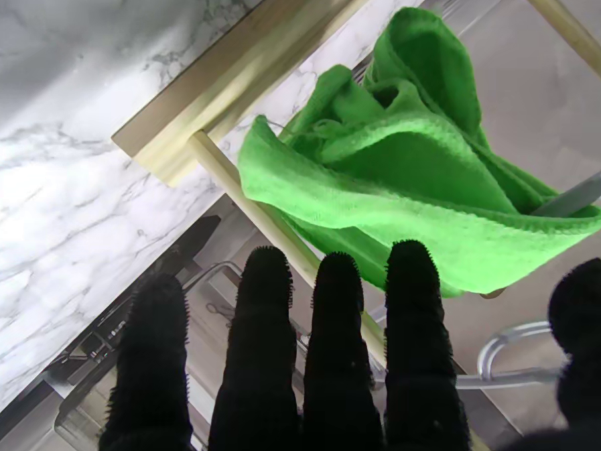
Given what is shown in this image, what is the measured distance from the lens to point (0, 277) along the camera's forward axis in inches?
8.31

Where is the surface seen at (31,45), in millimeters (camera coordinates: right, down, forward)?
(-84, -56, 122)

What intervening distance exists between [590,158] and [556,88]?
12.8cm

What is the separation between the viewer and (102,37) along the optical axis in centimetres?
14.1

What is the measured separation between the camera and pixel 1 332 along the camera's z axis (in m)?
0.26

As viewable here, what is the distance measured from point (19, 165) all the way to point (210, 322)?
0.34 m

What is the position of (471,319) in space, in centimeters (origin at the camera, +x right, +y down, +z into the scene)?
(23.1, 12.7, 47.2)

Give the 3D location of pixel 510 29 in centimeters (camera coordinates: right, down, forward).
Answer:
(36.1, -33.6, 59.5)

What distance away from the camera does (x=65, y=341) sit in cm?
39.0

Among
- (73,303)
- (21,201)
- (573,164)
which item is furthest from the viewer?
(573,164)

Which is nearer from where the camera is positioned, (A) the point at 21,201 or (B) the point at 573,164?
(A) the point at 21,201

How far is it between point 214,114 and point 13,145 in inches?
4.15

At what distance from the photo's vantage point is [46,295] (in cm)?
27.4

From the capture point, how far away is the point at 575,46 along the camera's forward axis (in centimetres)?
26.2

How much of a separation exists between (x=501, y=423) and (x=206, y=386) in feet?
1.25

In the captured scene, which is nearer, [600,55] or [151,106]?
[151,106]

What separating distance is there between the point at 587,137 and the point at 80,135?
681 millimetres

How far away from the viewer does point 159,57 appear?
6.80 inches

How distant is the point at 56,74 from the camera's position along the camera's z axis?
13.8 centimetres

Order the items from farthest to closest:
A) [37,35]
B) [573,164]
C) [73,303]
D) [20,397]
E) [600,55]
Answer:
[573,164]
[20,397]
[73,303]
[600,55]
[37,35]

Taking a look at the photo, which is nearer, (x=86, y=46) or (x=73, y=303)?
(x=86, y=46)

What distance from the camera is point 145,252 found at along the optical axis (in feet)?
1.23

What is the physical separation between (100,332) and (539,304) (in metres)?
0.58
